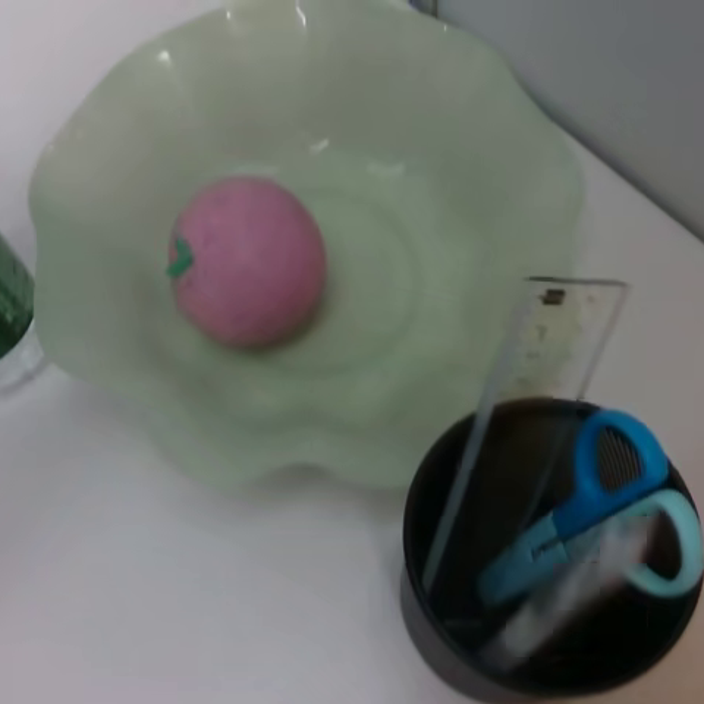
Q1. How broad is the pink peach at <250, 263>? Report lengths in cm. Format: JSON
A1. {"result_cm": 6.1}

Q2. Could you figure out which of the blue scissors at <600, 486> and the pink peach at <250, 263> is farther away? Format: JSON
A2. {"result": "pink peach"}

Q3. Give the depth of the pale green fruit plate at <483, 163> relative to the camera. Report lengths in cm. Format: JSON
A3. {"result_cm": 38.2}

